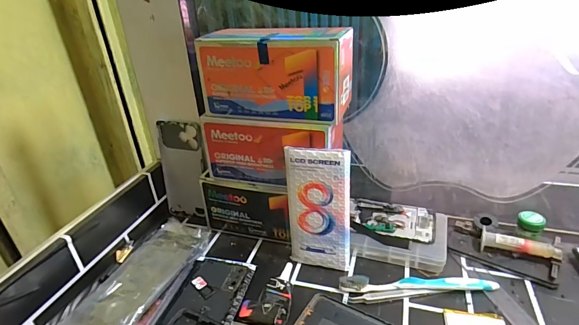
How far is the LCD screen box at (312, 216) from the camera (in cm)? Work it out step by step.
Edges: (317, 149), (316, 265)
Actual size parallel to the image plane ≈ 14.9 cm
Apparent size = √((317 − 316)² + (265 − 149)²) = 116 px
Focal length ≈ 350 px
Depth = focal length × actual size / apparent size = 350 × 14.9 / 116 = 45.0 cm
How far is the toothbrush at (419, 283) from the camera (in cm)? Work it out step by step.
Edges: (338, 283), (498, 283)
Actual size parallel to the image plane ≈ 19.7 cm
Apparent size = 498 − 338 = 160 px
Depth = focal length × actual size / apparent size = 350 × 19.7 / 160 = 43.1 cm
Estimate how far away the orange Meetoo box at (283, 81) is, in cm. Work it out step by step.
Edges: (198, 73), (352, 73)
Actual size parallel to the image plane ≈ 19.4 cm
Apparent size = 352 − 198 = 154 px
Depth = focal length × actual size / apparent size = 350 × 19.4 / 154 = 44.1 cm
